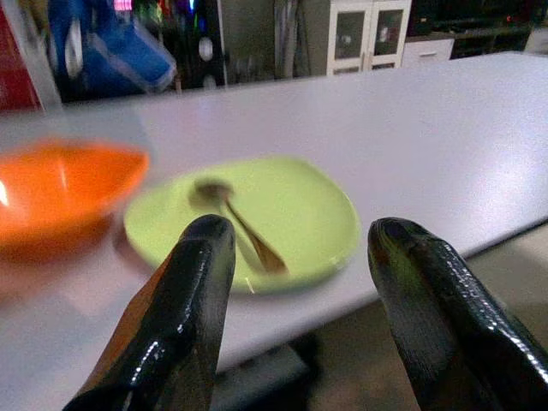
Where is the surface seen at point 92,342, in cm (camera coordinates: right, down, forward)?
(-11.6, 9.1, 22.2)

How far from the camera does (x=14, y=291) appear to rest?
10.40 inches

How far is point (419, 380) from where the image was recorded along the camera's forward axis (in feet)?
0.237

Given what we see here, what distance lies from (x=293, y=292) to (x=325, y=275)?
28mm

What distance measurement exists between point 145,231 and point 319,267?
159mm

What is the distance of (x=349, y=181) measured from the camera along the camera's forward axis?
0.387 metres

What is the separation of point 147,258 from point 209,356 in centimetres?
23.5

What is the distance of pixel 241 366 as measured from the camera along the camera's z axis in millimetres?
206

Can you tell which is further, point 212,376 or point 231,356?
point 231,356

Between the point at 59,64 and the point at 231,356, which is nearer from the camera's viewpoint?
the point at 231,356

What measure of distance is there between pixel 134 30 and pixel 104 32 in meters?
0.067

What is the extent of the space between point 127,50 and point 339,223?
2.558 feet

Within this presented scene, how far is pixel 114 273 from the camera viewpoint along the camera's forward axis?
0.895 feet

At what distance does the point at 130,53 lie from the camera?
84.2 cm

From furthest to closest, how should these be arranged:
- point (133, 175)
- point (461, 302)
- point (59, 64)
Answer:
point (59, 64)
point (133, 175)
point (461, 302)

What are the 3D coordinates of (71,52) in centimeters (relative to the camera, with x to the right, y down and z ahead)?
(-47.1, -34.6, 80.2)

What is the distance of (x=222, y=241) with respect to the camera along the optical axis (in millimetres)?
85

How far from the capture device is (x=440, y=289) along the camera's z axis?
65mm

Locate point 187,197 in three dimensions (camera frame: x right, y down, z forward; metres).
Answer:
(-0.089, -0.004, 0.357)

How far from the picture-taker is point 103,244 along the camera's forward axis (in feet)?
0.989

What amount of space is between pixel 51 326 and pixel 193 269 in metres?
0.227

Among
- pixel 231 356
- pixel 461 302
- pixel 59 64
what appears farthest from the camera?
pixel 59 64
